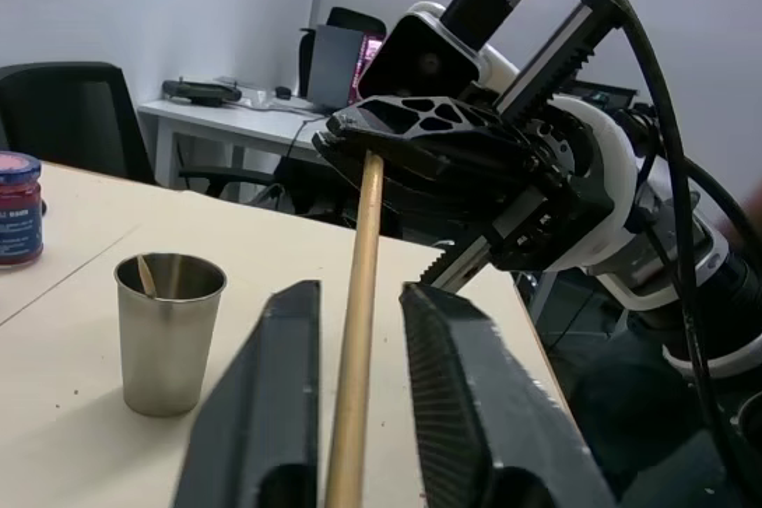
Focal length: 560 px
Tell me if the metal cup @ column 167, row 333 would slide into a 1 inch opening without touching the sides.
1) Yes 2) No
2) No
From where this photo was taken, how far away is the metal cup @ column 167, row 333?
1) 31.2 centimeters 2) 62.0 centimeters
1) 31.2 centimeters
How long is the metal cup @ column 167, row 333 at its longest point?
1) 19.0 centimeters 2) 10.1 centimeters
2) 10.1 centimeters
